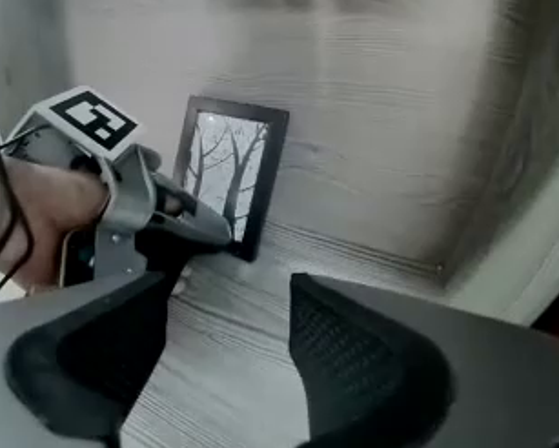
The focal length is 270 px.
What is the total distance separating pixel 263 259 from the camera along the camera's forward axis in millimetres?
295

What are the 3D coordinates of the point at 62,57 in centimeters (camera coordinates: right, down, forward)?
(-35.9, -25.6, 30.8)

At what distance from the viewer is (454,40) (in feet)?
0.551

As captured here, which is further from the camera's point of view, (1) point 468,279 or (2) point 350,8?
(1) point 468,279

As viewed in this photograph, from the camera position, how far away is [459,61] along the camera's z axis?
0.578 feet

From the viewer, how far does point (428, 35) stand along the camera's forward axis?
0.172 meters

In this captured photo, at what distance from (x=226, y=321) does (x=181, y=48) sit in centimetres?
27.9

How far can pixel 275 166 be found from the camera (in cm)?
25.7

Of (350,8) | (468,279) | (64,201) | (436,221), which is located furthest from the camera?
(436,221)

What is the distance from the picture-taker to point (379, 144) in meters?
0.243

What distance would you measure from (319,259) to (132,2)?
36.8cm

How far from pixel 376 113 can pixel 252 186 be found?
0.135 m

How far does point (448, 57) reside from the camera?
17.7cm

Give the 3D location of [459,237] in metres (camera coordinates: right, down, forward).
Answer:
(0.183, 0.022, 0.271)

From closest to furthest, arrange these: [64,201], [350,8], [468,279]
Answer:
[64,201]
[350,8]
[468,279]

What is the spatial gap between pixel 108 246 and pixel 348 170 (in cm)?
21.9

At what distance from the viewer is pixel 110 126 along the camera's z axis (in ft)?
0.531

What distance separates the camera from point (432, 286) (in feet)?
0.931

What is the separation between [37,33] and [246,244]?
1.524 ft

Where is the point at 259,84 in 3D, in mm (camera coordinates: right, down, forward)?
(-17, -134, 243)

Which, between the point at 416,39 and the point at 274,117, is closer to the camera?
the point at 416,39

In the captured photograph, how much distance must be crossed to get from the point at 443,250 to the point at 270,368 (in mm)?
207
